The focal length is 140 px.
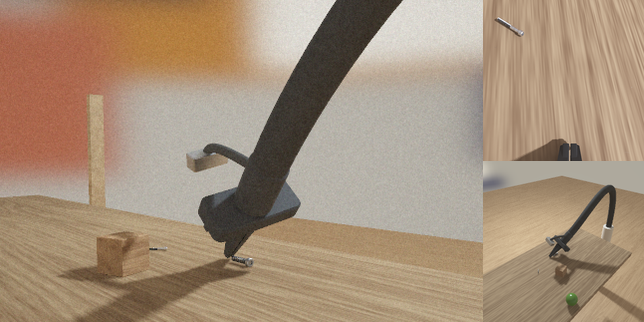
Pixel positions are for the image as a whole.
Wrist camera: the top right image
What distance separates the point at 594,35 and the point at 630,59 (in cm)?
5.6

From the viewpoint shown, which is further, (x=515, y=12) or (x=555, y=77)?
(x=515, y=12)

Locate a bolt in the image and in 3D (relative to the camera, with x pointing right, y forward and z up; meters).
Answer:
(511, 27), at (-0.056, 0.157, 0.058)

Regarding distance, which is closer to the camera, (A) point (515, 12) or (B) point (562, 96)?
(B) point (562, 96)

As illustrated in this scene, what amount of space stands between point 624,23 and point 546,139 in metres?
0.183

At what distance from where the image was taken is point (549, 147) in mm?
126

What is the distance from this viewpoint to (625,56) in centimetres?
17.5

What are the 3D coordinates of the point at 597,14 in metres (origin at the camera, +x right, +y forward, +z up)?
(0.047, 0.192, 0.091)

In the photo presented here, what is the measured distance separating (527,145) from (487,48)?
0.103m

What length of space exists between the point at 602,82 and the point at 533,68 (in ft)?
0.253

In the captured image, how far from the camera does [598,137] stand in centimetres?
13.5

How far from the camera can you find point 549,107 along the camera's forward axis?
0.452 feet

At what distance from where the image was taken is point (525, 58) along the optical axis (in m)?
0.152

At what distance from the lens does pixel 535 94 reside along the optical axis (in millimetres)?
140

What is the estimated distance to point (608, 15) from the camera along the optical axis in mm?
195

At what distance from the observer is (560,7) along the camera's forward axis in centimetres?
18.5

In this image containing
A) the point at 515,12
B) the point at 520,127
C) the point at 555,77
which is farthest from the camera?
the point at 515,12

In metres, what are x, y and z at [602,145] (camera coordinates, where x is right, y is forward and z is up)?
(0.038, 0.133, -0.063)
